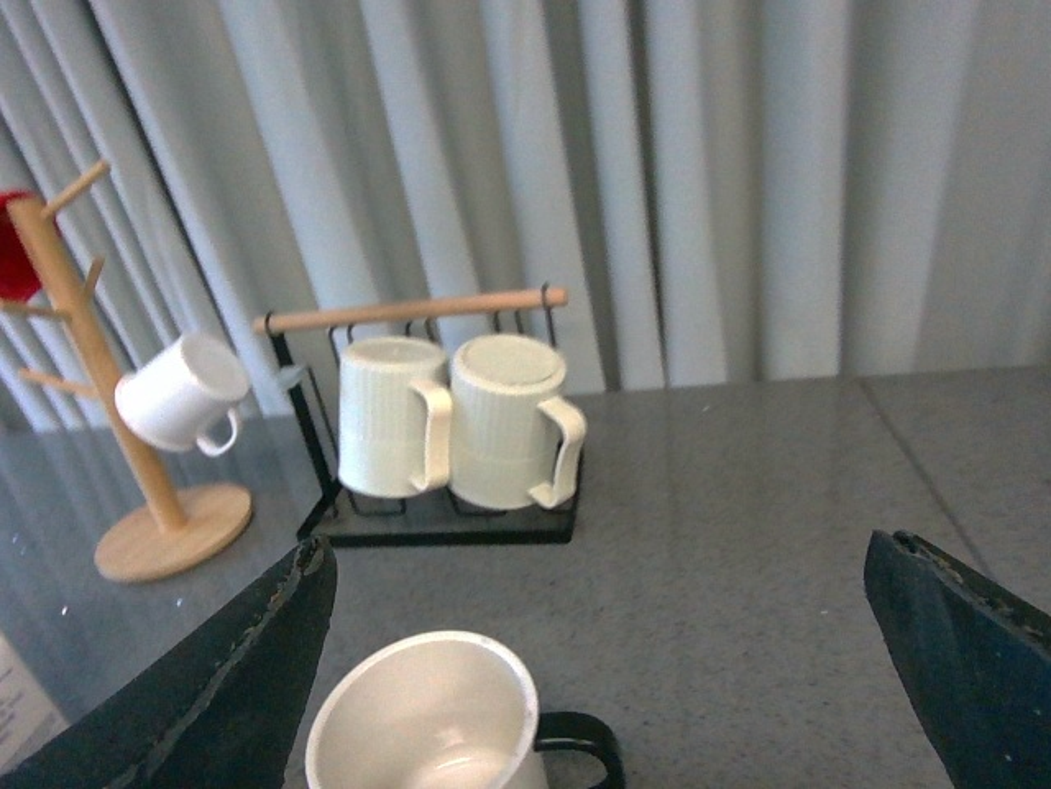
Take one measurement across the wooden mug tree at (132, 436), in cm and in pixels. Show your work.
Physical size: about 30.3 cm
Endpoints: (30, 196), (189, 568)
Size in the image = sqrt((189 - 30)^2 + (568 - 196)^2) = 405 px
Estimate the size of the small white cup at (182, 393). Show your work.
Physical size: about 9.2 cm
Endpoints: (158, 357), (223, 452)
Size in the image = sqrt((223 - 158)^2 + (452 - 357)^2) = 115 px
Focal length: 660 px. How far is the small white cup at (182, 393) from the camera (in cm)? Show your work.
Distance = focal length * physical size / size in the image = 660 * 9.2 / 115 = 52.8 cm
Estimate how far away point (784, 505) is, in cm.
50.1
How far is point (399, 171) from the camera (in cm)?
63.1
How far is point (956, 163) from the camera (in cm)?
57.0
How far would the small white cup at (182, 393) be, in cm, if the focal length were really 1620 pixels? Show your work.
Distance = focal length * physical size / size in the image = 1620 * 9.2 / 115 = 129.6 cm
